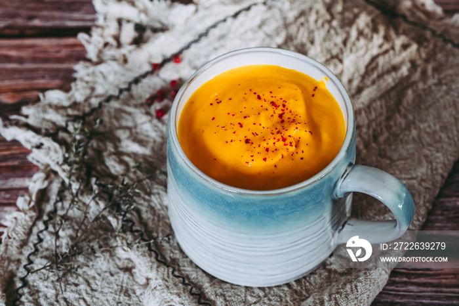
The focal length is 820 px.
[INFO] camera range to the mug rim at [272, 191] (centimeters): 37.4
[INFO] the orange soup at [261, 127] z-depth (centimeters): 40.4
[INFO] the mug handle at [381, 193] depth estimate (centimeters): 38.4
